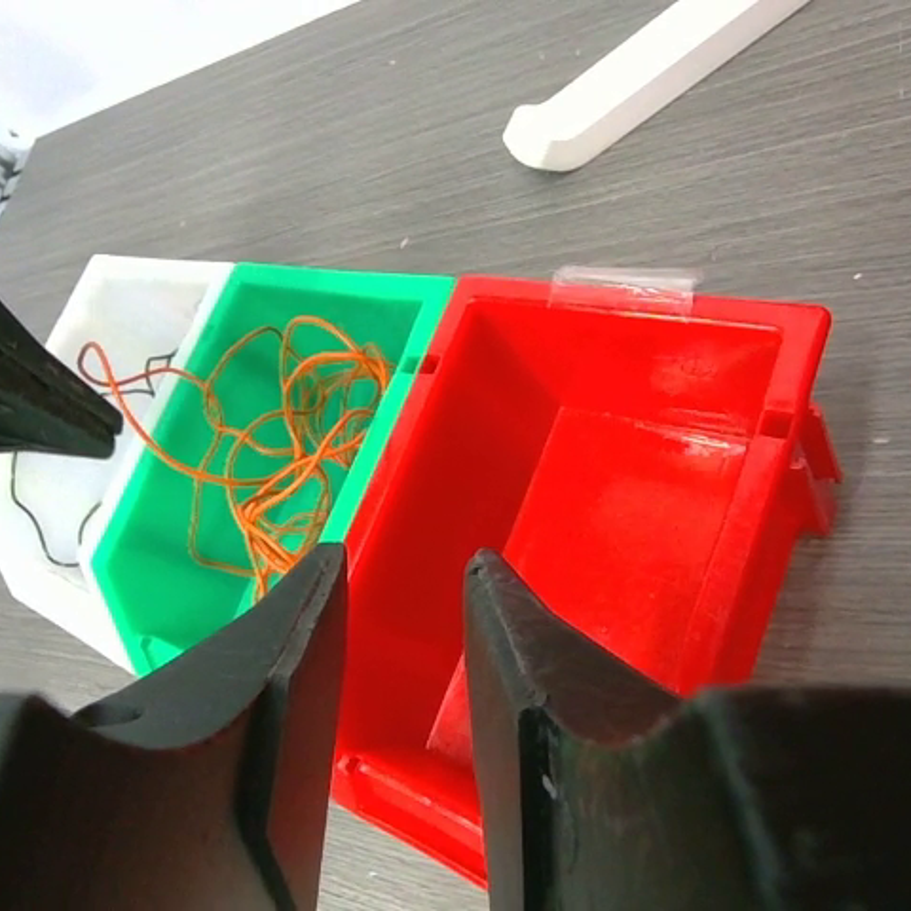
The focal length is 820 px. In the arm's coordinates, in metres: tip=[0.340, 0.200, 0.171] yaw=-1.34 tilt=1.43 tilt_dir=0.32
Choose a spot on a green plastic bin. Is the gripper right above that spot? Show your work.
Green plastic bin: at (173, 598)
Spot straight below the gripper: (664, 727)
Offset right in the image ≈ -0.187 m
Offset up in the image ≈ 0.068 m
Image right, in the arm's axes = (cos(yaw), sin(yaw)) = (cos(-1.34), sin(-1.34)) = (0.229, -0.973)
Image up, in the arm's axes = (-sin(yaw), cos(yaw)) = (0.973, 0.229)
Move = offset right * image right + offset up * image up = -0.187 * (0.229, -0.973) + 0.068 * (0.973, 0.229) = (0.023, 0.198) m
New position = tip + move = (0.340, 0.200) + (0.023, 0.198) = (0.363, 0.398) m
Distance to move = sqrt(0.023^2 + 0.198^2) = 0.199 m
Lined up (within 0.02 m)? 0.199 >= 0.02, so no
